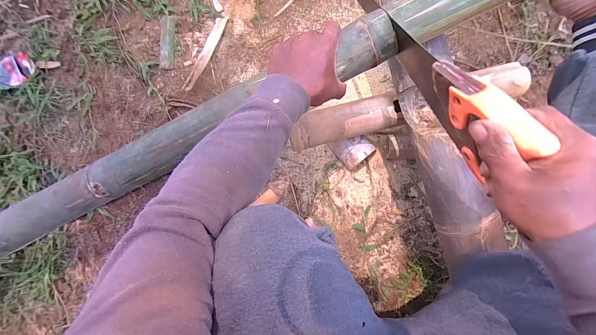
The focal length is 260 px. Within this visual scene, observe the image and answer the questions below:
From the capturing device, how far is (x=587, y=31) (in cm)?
33.8

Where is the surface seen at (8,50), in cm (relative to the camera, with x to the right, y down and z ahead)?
(-81.8, -33.1, 73.4)

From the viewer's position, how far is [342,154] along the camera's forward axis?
0.566 m

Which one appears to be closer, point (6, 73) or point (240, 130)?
point (240, 130)

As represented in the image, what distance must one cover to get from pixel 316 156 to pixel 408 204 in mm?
229

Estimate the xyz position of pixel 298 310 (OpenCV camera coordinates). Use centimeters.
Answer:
(0.0, 10.8, 19.8)

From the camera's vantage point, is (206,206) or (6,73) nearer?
(206,206)

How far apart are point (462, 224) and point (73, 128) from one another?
3.049 ft

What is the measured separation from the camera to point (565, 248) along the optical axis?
0.676ft

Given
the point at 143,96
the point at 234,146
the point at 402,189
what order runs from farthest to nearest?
the point at 143,96, the point at 402,189, the point at 234,146

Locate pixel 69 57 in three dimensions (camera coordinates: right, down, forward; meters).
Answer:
(-0.621, -0.301, 0.707)

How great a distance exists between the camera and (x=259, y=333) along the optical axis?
193 millimetres

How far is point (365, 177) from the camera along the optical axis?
592 mm

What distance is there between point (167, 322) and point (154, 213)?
0.091 meters

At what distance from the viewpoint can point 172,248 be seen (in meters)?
0.202

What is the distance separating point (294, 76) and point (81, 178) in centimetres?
39.6

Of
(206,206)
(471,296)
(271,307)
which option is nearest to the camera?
(271,307)

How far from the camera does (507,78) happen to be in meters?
0.514

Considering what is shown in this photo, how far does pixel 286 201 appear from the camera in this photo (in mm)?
608

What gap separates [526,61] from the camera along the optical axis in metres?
0.579

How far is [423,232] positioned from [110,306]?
560 mm

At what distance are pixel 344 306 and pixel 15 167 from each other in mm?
923

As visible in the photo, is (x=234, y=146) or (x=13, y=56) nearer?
(x=234, y=146)
